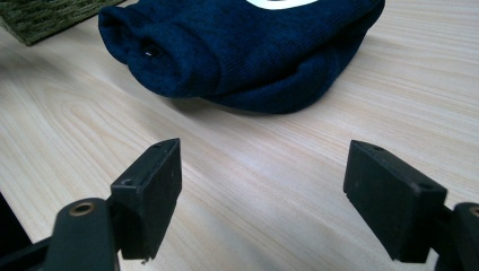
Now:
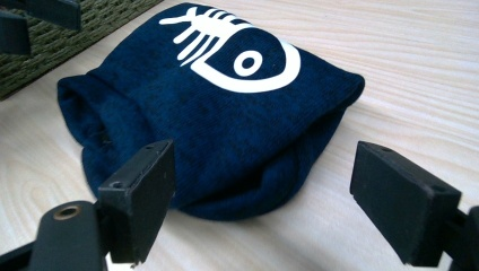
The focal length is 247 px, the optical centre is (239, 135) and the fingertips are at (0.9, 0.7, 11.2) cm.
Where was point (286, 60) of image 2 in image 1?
out of view
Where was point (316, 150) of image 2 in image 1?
[341, 63]
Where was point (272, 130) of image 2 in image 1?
[308, 28]
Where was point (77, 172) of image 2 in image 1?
[114, 92]
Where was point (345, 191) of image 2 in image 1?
[367, 96]
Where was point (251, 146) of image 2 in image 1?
[290, 40]
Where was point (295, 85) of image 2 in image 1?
[325, 0]
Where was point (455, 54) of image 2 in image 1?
[459, 3]
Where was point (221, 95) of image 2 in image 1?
[258, 12]
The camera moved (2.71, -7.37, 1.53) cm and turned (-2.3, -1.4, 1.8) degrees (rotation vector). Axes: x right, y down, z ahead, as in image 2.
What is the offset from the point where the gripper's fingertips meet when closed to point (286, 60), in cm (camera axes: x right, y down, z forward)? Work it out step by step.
Match in image 1: out of view, so can't triangulate
Depth by eye ≈ 16.1 cm
Right of the camera = (x − centre x) × depth / focal length = (286 − 239) × 16.1 / 247 = 3.1 cm
Down from the camera = (y − centre y) × depth / focal length = (60 − 135) × 16.1 / 247 = -4.9 cm
From the fingertips = (right, down, depth) − fingertips = (3.1, -4.9, 16.1) − (0.9, 0.7, 11.2) = (2.2, -5.6, 4.9) cm
Between the fingers? no
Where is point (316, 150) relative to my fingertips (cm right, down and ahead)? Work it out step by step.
Match in image 1: (341, 63)
Lens distortion: small
With the camera's turn undone = (341, 63) rotated by (2.3, 1.4, -1.8) degrees = (347, 48)
Disparity in y = 48 − 150 = -102 px
Pixels from centre = 48 − 135 = -87 px
Depth = (focal length × move down − pixels from centre × move ahead) / disparity = (247 × (-7.37) − (-87) × 1.53) / (-102) = (-1820.39 − (-133.11)) / (-102) = -1687.28 / (-102) = 16.5 cm
Right of the camera = (x − centre x) × depth / focal length = (316 − 239) × 16.5 / 247 = 5.1 cm
Down from the camera = (y − centre y) × depth / focal length = (150 − 135) × 16.5 / 247 = 1.0 cm
From the fingertips = (right, down, depth) − fingertips = (5.1, 1.0, 16.5) − (0.9, 0.7, 11.2) = (4.2, 0.3, 5.3) cm
Between the fingers? no
